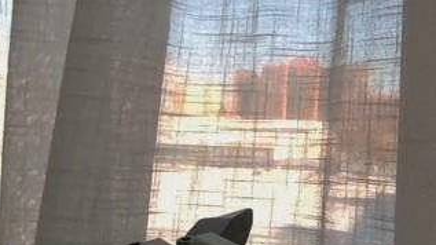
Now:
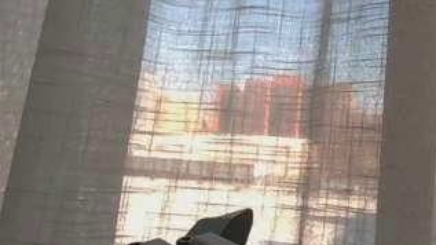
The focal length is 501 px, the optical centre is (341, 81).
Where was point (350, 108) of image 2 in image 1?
[367, 85]
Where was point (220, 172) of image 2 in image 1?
[245, 151]
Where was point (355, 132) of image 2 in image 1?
[373, 108]
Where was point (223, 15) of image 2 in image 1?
[242, 0]
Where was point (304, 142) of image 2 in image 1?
[323, 122]
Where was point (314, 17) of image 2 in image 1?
out of view
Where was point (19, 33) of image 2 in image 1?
[50, 23]
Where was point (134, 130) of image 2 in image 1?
[162, 112]
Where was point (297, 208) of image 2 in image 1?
[319, 182]
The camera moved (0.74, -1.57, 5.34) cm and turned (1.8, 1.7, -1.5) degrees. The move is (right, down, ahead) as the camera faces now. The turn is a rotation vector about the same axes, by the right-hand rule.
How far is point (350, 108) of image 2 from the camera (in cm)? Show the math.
In image 1: (367, 85)
Lens distortion: small
With the camera's turn undone = (367, 85) rotated by (-1.8, -1.7, 1.5) degrees = (352, 101)
Disparity in y = 101 - 108 = -7 px, too small to triangulate
Depth by eye ~ 141.0 cm
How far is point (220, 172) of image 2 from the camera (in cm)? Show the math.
In image 1: (245, 151)
Lens distortion: small
With the camera's turn undone = (245, 151) rotated by (-1.8, -1.7, 1.5) degrees = (227, 165)
Disparity in x = 227 - 220 = 7 px, too small to triangulate
Depth by eye ~ 141.6 cm
